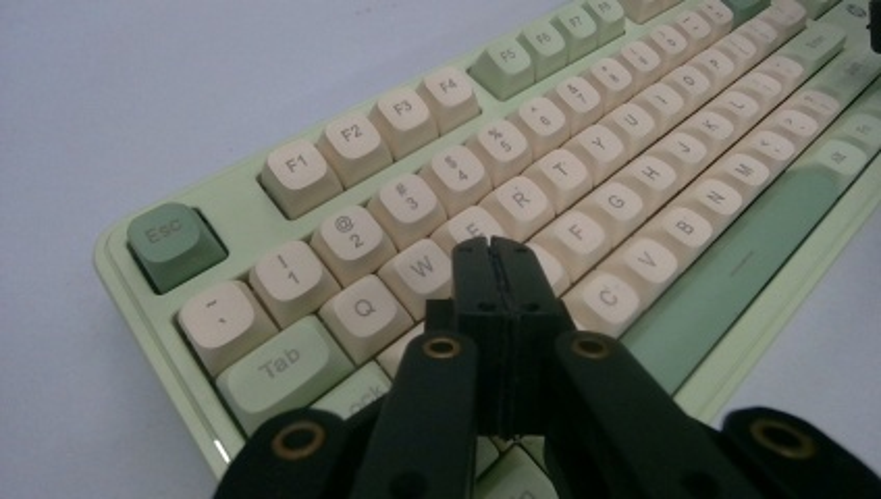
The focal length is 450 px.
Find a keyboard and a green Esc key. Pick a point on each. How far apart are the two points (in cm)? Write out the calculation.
Keyboard: at (647, 138), depth ≈ 15.6 cm
Green Esc key: at (175, 244), depth ≈ 11.2 cm
Difference in the image plane ≈ 14.3 cm
Depth difference = 15.6 - 11.2 = 4.4 cm
Total distance = sqrt(difference in the image plane^2 + depth difference^2) = sqrt(14.3^2 + 4.4^2) = 15.0 cm
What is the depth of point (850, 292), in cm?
16.1
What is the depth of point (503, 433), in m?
0.08
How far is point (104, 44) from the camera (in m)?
0.21
